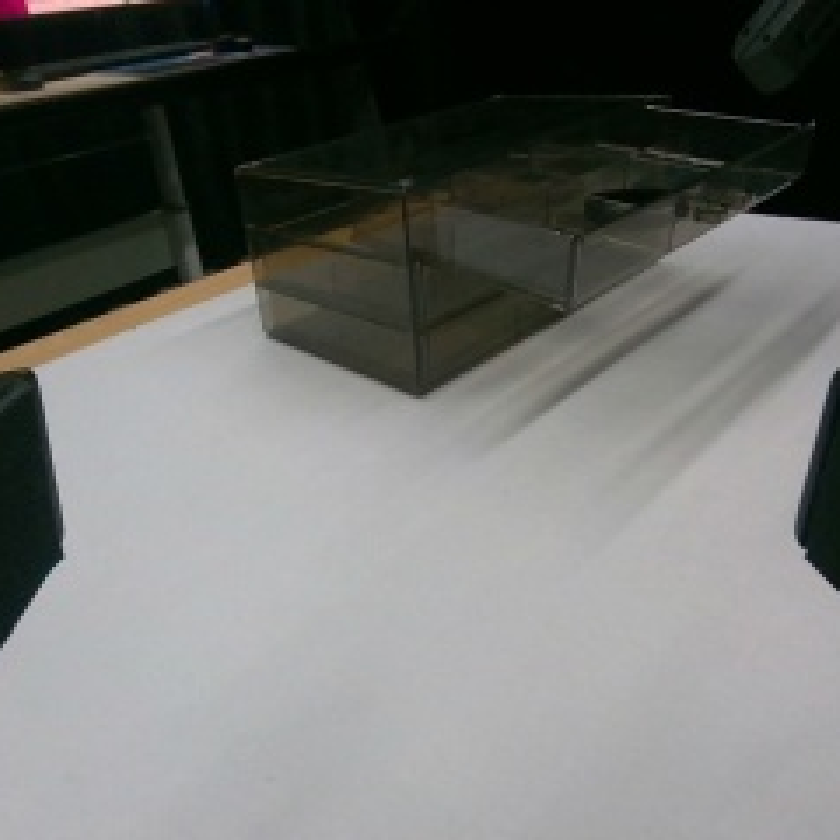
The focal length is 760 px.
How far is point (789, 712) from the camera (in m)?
0.206
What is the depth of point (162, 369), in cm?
44.9
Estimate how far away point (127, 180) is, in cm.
193.0
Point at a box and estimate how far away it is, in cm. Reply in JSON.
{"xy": [474, 225], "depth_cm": 35.8}
